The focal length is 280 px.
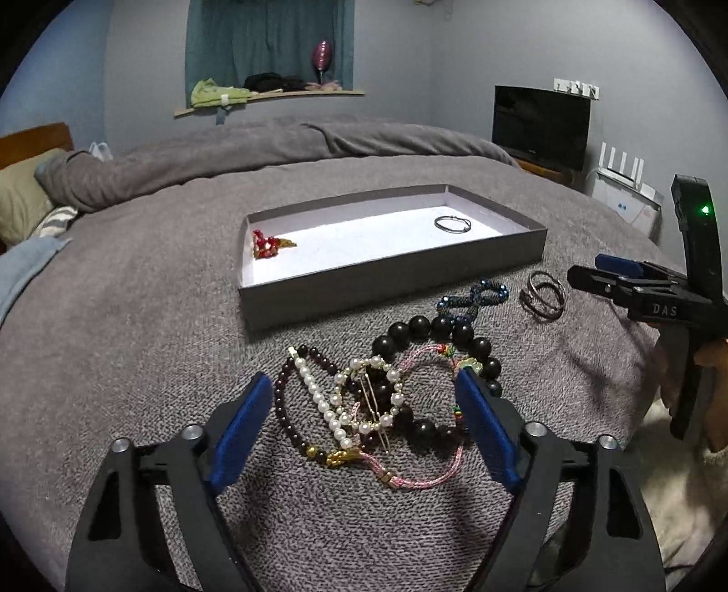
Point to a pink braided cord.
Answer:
[423,474]

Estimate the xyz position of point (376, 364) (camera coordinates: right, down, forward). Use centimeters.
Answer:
(0.6, 3.2, 13.8)

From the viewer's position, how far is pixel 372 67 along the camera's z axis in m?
1.85

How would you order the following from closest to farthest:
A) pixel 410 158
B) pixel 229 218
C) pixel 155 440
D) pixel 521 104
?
pixel 155 440 → pixel 229 218 → pixel 410 158 → pixel 521 104

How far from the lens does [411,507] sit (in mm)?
107

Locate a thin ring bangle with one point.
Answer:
(452, 223)

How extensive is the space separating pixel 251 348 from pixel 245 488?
9.2 centimetres

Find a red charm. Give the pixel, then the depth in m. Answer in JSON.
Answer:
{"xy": [266, 244], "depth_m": 0.291}

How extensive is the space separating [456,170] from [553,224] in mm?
369

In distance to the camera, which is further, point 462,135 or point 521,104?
point 521,104

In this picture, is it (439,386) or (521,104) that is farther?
(521,104)

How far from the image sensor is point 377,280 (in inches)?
7.57

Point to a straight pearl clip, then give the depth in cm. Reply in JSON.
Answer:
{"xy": [318, 401], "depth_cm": 13.7}

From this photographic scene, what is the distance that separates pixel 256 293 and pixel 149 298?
0.555 feet

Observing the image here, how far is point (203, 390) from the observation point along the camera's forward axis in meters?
0.14

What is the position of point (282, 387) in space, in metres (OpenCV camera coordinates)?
(-0.045, 0.047, 0.145)

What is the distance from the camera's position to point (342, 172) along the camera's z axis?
24.31 inches

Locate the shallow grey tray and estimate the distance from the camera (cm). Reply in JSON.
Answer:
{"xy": [391, 287], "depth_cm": 20.0}

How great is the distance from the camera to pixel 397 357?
16.5 cm

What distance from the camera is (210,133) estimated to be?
0.96 meters

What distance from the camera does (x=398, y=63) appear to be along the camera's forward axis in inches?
73.06

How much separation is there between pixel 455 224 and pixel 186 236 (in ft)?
1.25
